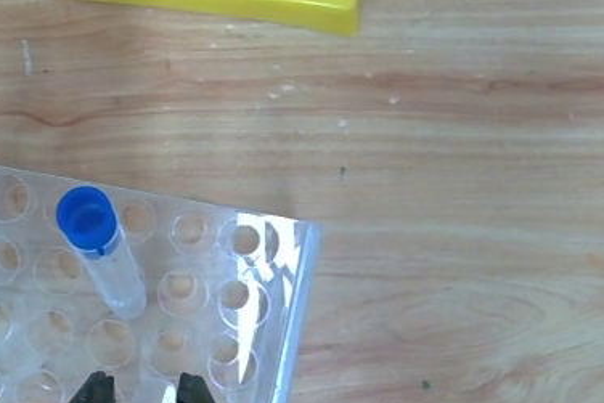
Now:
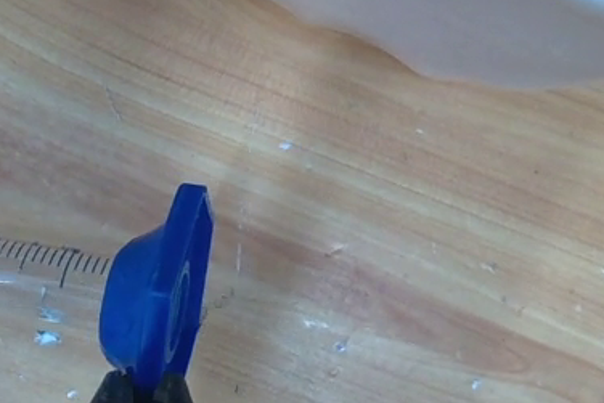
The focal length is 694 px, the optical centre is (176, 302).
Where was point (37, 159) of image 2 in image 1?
out of view
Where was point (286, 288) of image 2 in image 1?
out of view
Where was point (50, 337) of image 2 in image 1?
out of view
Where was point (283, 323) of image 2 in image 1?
out of view
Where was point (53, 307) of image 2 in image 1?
out of view
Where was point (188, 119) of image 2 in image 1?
out of view
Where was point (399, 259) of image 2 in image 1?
out of view
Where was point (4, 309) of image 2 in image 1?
out of view
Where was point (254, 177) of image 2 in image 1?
out of view
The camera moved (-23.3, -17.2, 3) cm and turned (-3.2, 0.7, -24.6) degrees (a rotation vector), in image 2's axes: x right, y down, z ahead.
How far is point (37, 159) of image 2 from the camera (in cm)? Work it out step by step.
Match in image 1: out of view, so can't triangulate
Estimated depth ≈ 18.5 cm
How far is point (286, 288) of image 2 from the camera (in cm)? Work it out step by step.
Match in image 1: out of view, so can't triangulate
Estimated depth ≈ 18.9 cm
